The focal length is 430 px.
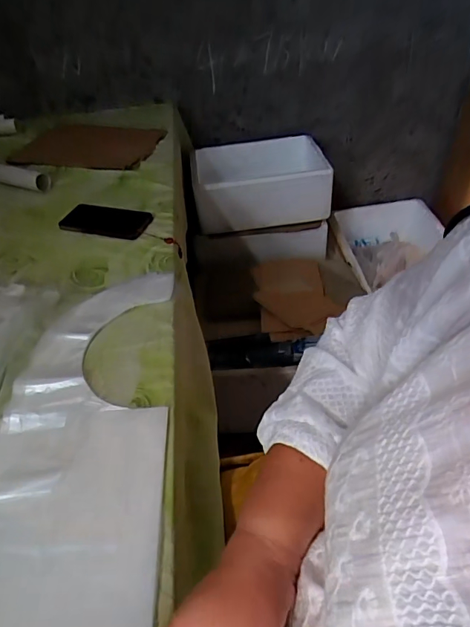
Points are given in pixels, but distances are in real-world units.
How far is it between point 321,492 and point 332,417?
6.3cm

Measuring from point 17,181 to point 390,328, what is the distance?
84.2cm

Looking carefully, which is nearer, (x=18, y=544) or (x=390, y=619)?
(x=390, y=619)

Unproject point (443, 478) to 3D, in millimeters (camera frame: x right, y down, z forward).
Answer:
(102, 81, 212)

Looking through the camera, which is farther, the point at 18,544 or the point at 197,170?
the point at 197,170

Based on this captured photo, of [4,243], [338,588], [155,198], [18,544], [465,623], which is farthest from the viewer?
[155,198]

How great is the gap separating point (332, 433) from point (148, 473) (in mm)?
216

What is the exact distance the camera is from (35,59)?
102.8 centimetres

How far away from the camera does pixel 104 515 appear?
426mm

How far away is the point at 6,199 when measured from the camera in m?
0.879

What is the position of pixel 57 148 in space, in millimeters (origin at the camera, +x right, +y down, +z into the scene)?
(-456, -422, 1117)

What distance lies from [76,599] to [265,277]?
0.888 meters

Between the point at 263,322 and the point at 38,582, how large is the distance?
2.363 feet

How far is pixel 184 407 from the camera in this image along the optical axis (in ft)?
2.115

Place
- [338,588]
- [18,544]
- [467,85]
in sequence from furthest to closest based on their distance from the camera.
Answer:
1. [467,85]
2. [18,544]
3. [338,588]

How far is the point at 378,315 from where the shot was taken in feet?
1.149

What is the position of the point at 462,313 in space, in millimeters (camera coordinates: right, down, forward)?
(129, 0, 245)

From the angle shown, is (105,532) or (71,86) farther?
(71,86)

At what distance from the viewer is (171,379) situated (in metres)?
0.546

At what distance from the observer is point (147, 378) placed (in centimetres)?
54.9

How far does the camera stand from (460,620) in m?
0.190

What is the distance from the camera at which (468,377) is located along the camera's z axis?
225 mm

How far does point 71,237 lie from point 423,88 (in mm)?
1213
